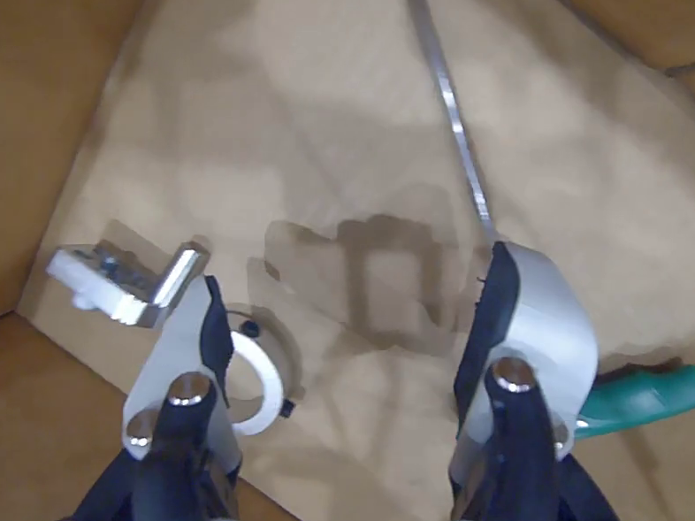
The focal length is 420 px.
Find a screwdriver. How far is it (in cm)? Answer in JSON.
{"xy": [639, 399], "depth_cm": 13.1}
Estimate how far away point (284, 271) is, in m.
0.15
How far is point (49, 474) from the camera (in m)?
0.15
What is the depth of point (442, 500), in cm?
17.6
